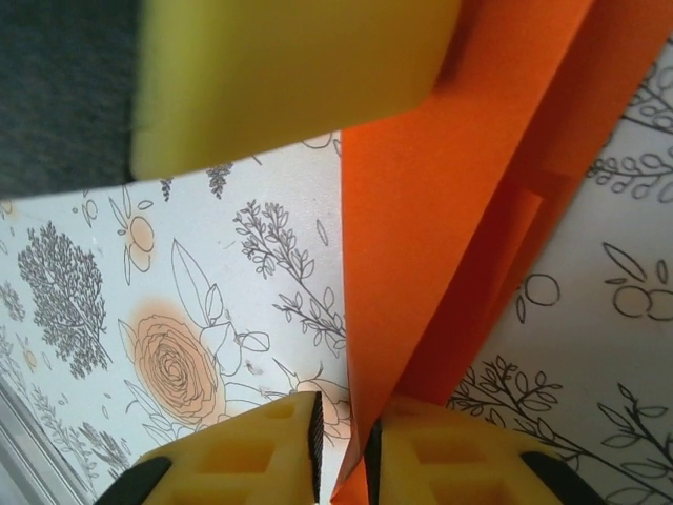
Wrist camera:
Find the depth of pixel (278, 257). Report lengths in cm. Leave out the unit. 9.7
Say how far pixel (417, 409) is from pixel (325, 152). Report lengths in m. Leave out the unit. 0.054
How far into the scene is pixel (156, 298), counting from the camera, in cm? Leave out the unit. 12.4
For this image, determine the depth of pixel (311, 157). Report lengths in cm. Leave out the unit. 8.5
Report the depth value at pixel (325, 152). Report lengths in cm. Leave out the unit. 8.3
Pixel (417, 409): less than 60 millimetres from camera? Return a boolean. false
